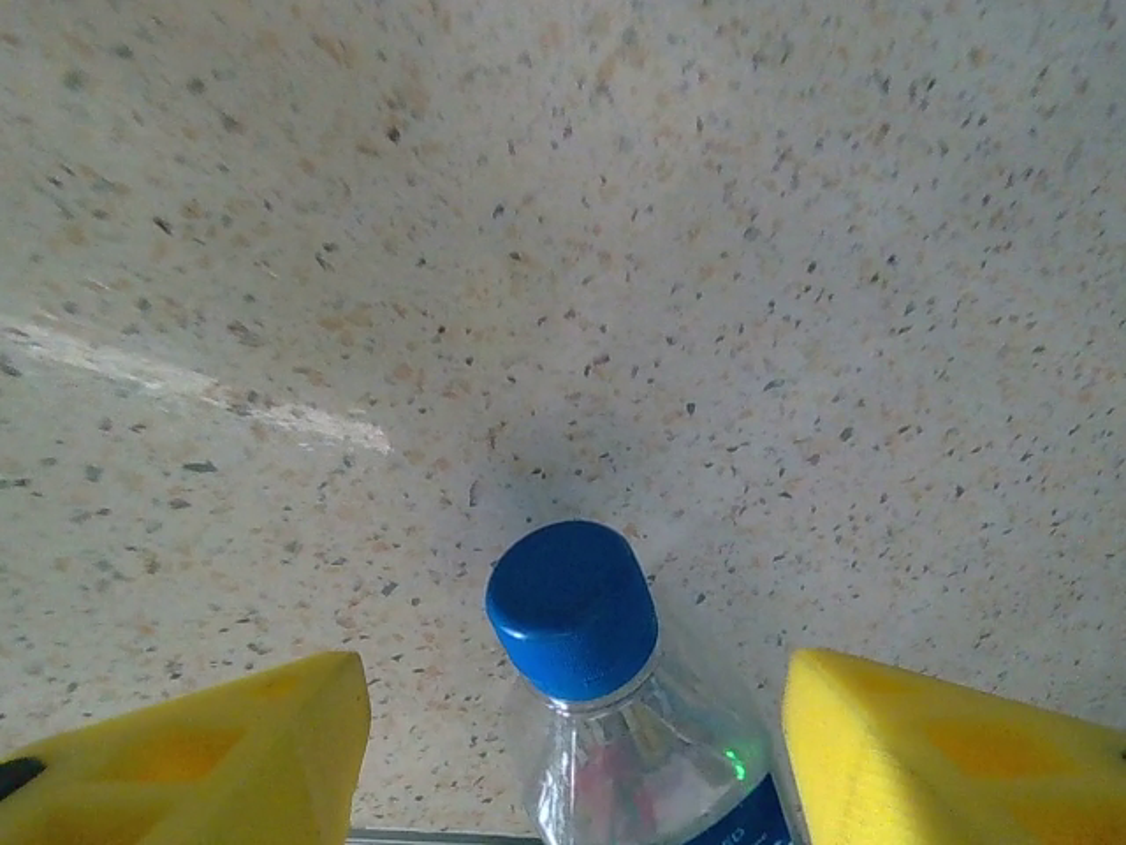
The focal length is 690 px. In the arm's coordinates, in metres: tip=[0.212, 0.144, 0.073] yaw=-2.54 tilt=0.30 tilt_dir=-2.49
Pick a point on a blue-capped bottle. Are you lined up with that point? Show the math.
Blue-capped bottle: at (572, 608)
Where the gripper would land: (485, 469)
Error right in the image ≈ 0.008 m
Error up in the image ≈ -0.011 m
Image right, in the arm's axes = (cos(yaw), sin(yaw)) = (cos(-2.54), sin(-2.54)) = (-0.824, -0.566)
Image up, in the arm's axes = (-sin(yaw), cos(yaw)) = (0.566, -0.824)
Move = error right × image right + error up × image up = 0.008 × (-0.824, -0.566) + (-0.011) × (0.566, -0.824) = (-0.013, 0.005) m
Target = tip + move = (0.212, 0.144) + (-0.013, 0.005) = (0.199, 0.149) m
Distance to move = √((-0.013)² + 0.005²) = 0.014 m
Lined up (within 0.02 m)? 0.014 < 0.02, so yes
